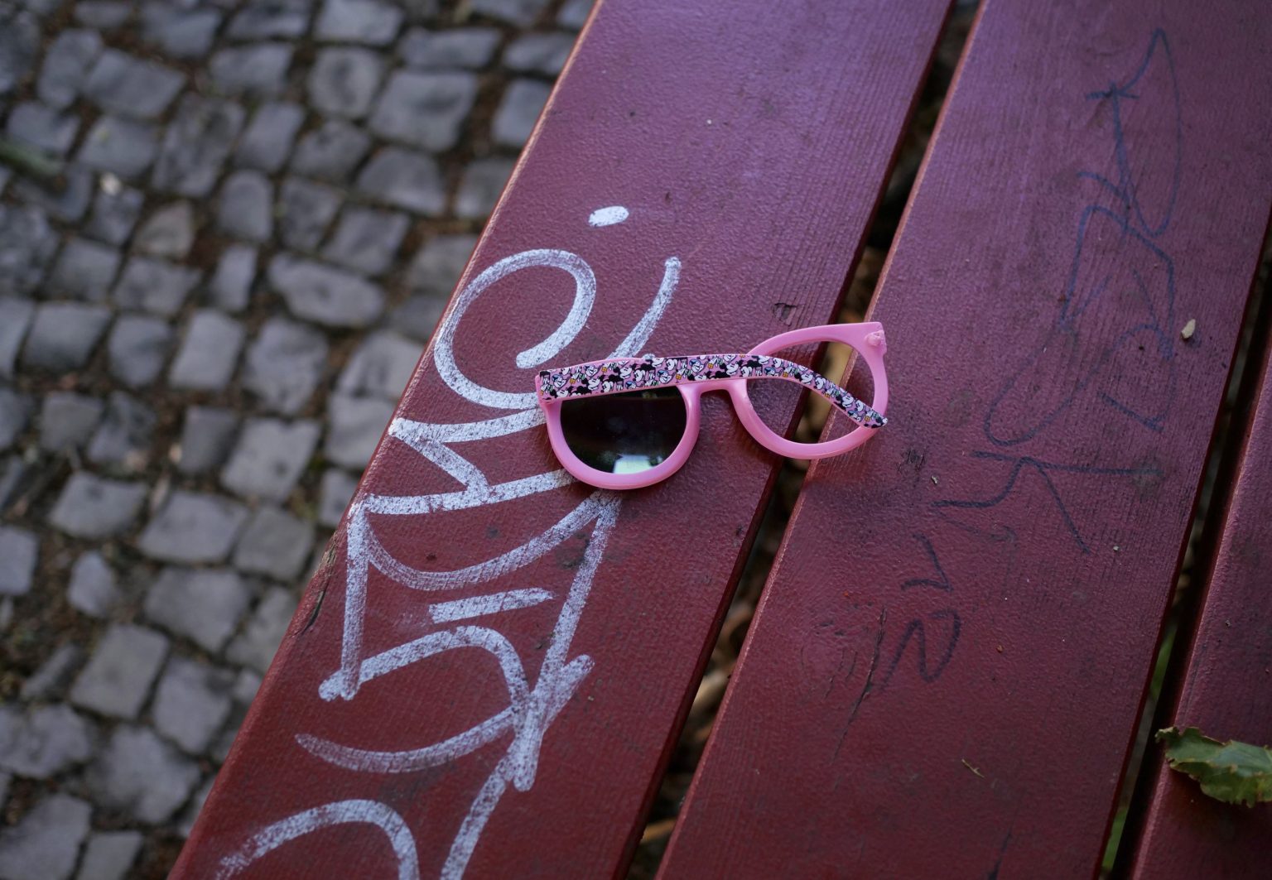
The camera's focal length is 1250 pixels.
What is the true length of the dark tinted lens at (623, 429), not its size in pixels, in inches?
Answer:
roughly 1.7 inches
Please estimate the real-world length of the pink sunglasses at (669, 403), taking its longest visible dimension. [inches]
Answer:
roughly 4.9 inches
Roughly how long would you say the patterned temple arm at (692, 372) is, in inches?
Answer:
roughly 5.0 inches
